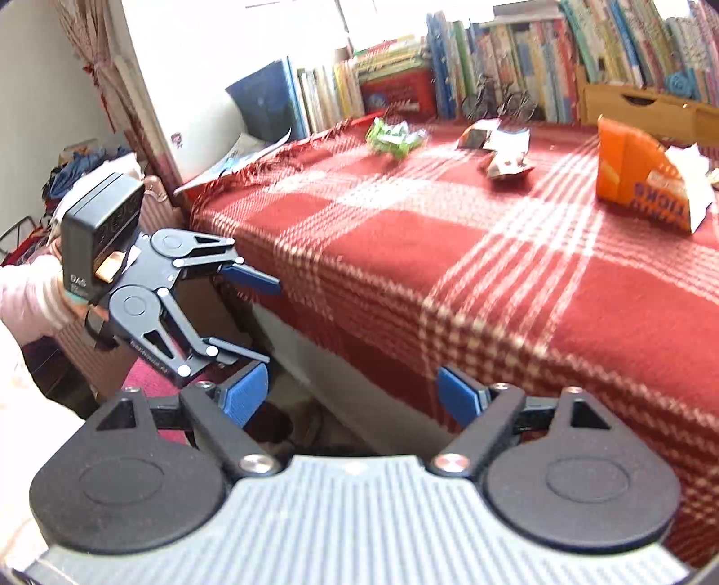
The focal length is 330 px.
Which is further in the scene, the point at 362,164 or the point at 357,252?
the point at 362,164

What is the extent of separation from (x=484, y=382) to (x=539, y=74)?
2.318ft

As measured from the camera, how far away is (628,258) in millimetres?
176

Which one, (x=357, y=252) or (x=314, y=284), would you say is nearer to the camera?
(x=357, y=252)

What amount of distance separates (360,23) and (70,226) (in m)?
1.208

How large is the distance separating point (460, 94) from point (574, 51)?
31.1 cm

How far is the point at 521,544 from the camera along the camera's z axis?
32 mm

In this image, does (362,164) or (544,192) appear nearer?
(544,192)

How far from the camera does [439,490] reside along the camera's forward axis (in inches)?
1.80

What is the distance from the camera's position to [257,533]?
3.6cm

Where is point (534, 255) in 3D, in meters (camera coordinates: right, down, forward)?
(0.126, -0.021, 0.211)

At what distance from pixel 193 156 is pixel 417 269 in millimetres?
775

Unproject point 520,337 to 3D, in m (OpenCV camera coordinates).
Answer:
(0.089, 0.028, 0.165)

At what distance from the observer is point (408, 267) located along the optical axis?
0.797 feet

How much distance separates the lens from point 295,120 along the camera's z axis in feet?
2.270

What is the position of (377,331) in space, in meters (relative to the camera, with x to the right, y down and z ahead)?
(0.018, 0.037, 0.272)

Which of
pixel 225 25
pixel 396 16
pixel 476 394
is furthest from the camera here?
pixel 396 16

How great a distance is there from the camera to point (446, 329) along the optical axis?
0.662ft

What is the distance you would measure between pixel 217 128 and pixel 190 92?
0.426ft

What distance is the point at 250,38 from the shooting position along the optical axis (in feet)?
2.393

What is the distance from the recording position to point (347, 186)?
0.439 m

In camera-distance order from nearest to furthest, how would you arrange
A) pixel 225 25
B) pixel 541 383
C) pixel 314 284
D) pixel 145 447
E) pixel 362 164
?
1. pixel 145 447
2. pixel 541 383
3. pixel 314 284
4. pixel 362 164
5. pixel 225 25

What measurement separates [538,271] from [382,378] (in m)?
0.187
